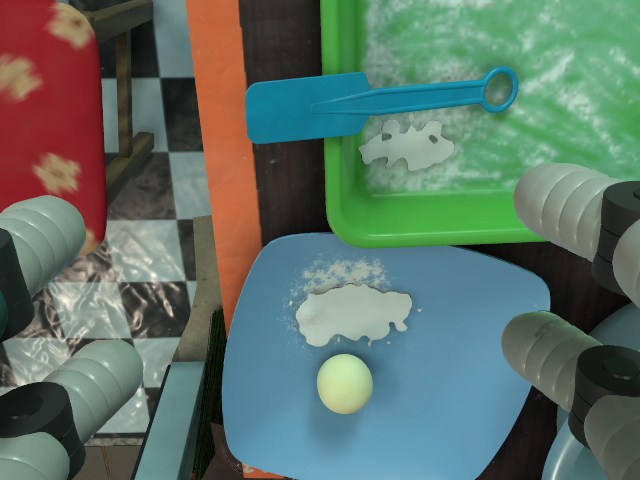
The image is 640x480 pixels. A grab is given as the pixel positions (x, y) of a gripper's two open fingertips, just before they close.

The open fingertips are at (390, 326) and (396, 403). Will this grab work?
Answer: No

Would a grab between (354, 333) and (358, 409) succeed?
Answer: Yes

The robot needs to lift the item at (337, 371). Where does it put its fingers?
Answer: [[303, 376], [383, 370]]

